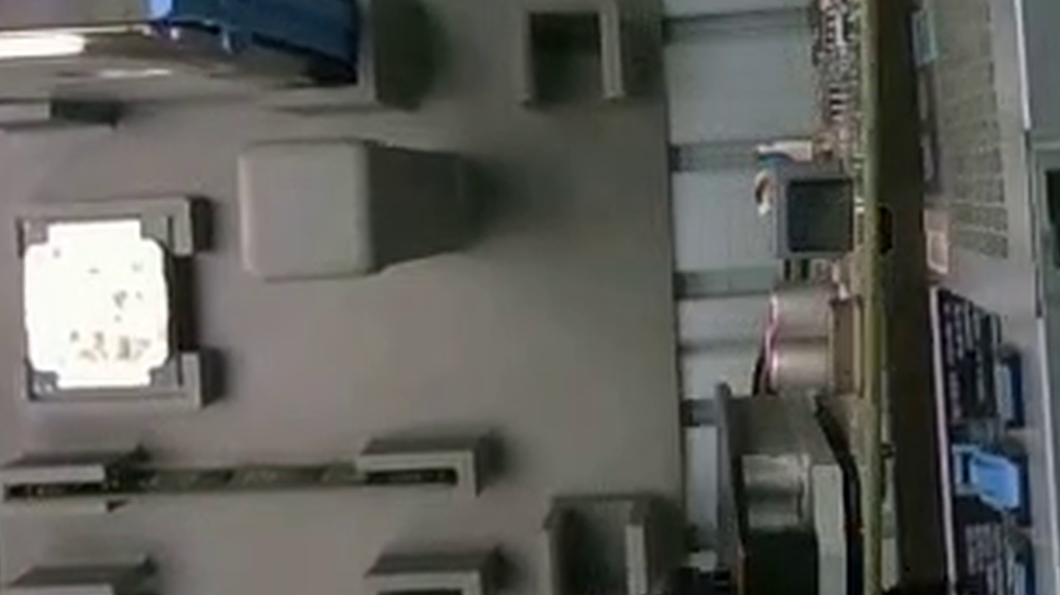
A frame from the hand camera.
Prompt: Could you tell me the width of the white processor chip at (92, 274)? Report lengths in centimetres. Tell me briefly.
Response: Measured across, the white processor chip at (92, 274) comes to 4.4 cm.

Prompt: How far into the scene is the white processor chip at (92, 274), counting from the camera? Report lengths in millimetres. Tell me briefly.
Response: The camera is separated from the white processor chip at (92, 274) by 412 mm.

